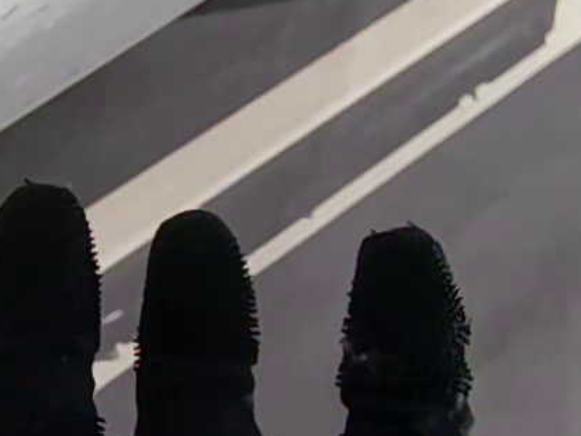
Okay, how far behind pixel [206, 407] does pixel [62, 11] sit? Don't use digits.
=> Twenty-five centimetres
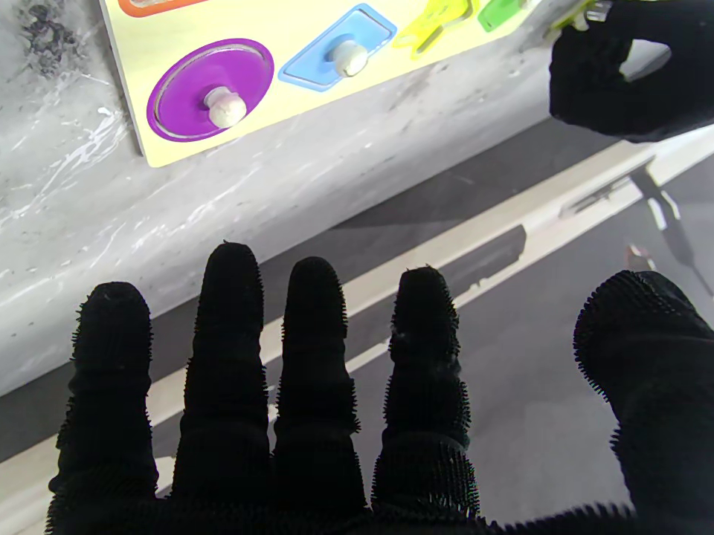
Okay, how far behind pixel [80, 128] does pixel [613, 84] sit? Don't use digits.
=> Nineteen centimetres
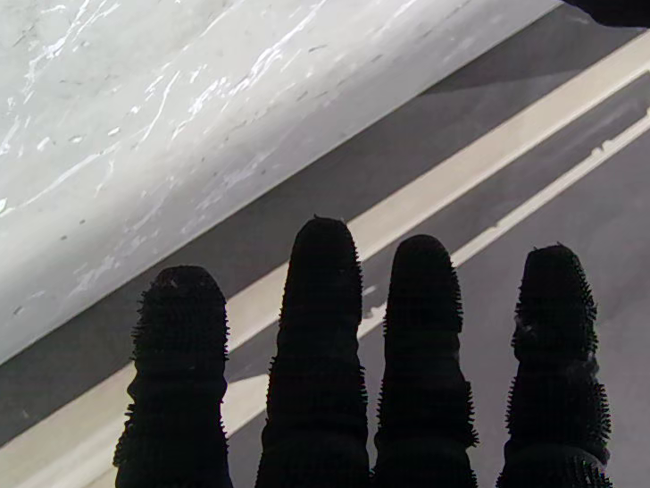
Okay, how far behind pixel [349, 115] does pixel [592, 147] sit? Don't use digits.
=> Ten centimetres
